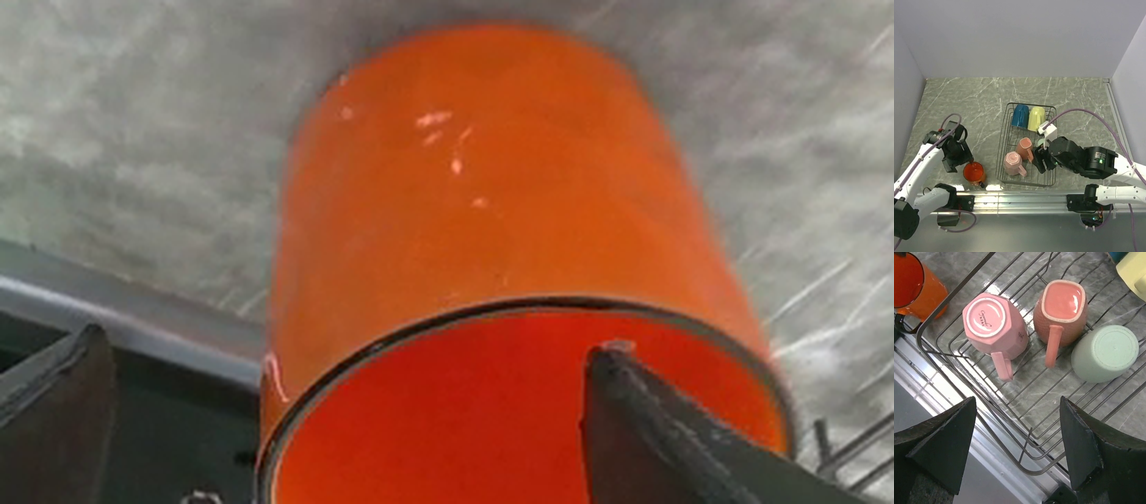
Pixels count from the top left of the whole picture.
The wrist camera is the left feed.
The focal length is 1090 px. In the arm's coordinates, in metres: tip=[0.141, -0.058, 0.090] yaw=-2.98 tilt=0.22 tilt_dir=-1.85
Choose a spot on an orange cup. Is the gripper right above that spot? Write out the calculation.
Orange cup: at (478, 315)
Going straight down, the gripper lands at: (342, 312)
Error right in the image ≈ 0.018 m
Error up in the image ≈ 0.006 m
Image right, in the arm's axes = (cos(yaw), sin(yaw)) = (cos(-2.98), sin(-2.98)) = (-0.987, -0.161)
Image up, in the arm's axes = (-sin(yaw), cos(yaw)) = (0.161, -0.987)
Move = error right * image right + error up * image up = 0.018 * (-0.987, -0.161) + 0.006 * (0.161, -0.987) = (-0.017, -0.009) m
Goal = tip + move = (0.141, -0.058) + (-0.017, -0.009) = (0.124, -0.067) m
Distance to move = sqrt((-0.017)^2 + (-0.009)^2) = 0.019 m
Lined up (within 0.02 m)? 0.019 < 0.02, so yes
